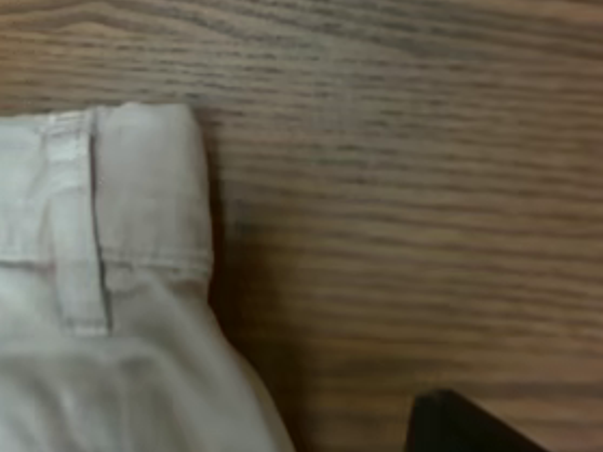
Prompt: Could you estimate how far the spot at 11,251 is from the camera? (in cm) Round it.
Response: Approx. 18 cm.

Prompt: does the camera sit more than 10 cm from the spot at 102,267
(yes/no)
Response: Yes.

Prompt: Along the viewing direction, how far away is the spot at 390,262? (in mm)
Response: Approx. 194 mm.

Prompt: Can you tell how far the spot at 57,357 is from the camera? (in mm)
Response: Approx. 178 mm.

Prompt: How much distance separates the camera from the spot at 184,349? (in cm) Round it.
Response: Approx. 18 cm.

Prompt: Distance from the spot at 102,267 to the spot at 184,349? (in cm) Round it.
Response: Approx. 3 cm.

